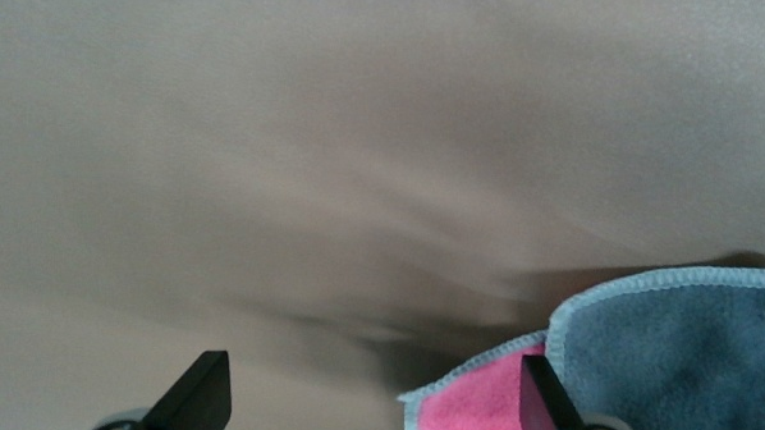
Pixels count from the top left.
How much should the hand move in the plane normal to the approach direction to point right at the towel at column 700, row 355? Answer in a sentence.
Move 10.2 cm right and 0.7 cm up.
